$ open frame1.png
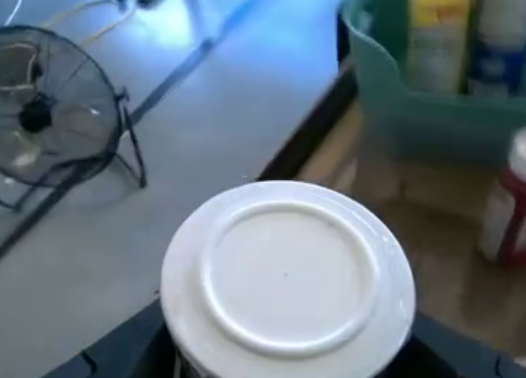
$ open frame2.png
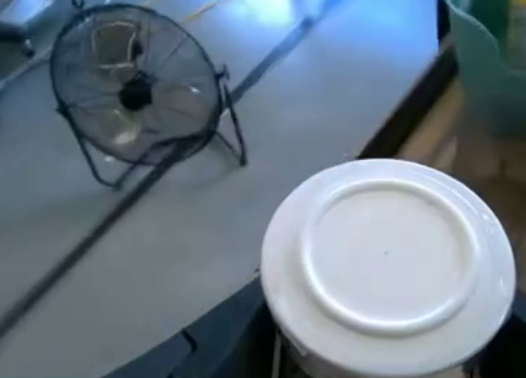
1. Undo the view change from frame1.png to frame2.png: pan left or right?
right
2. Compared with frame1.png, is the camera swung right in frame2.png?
no
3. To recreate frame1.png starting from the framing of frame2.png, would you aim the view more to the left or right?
right
